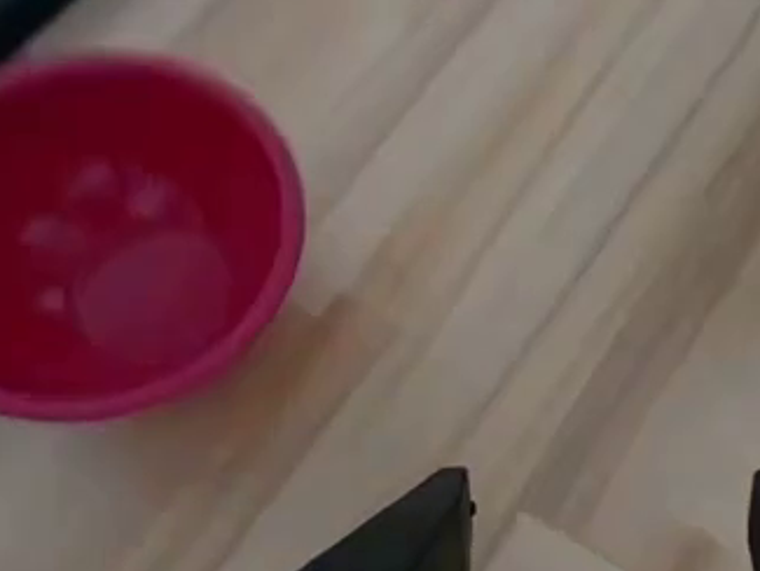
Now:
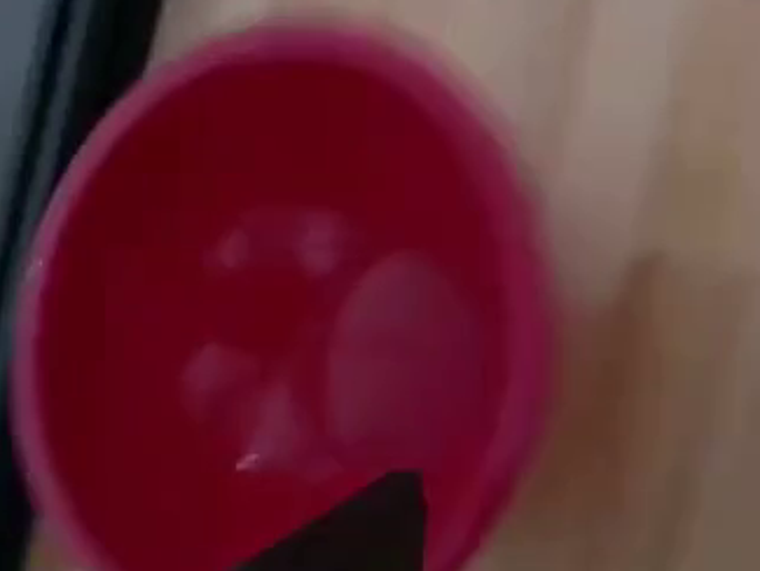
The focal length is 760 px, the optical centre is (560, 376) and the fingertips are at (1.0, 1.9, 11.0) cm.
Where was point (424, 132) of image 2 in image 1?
[265, 170]
